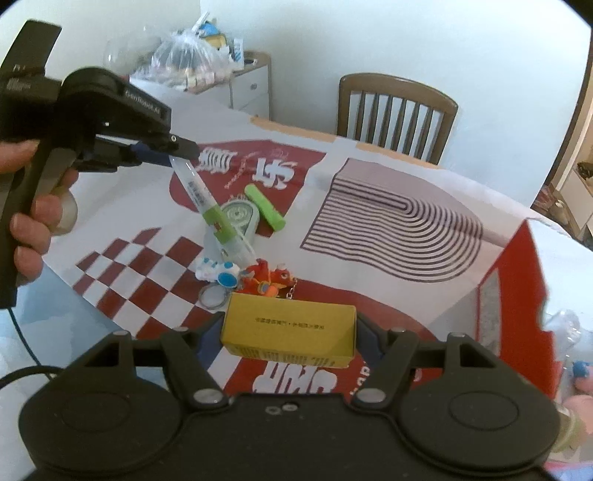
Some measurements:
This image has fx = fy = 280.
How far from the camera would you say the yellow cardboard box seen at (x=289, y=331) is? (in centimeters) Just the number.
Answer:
11.7
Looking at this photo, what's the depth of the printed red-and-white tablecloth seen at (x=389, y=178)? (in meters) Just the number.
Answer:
0.386
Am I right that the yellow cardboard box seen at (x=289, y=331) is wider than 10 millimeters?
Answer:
yep
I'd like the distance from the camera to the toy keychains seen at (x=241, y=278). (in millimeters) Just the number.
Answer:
253
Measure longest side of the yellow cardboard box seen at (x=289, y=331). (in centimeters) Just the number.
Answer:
5.9
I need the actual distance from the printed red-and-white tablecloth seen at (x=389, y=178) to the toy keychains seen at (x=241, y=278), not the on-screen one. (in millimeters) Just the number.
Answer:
272
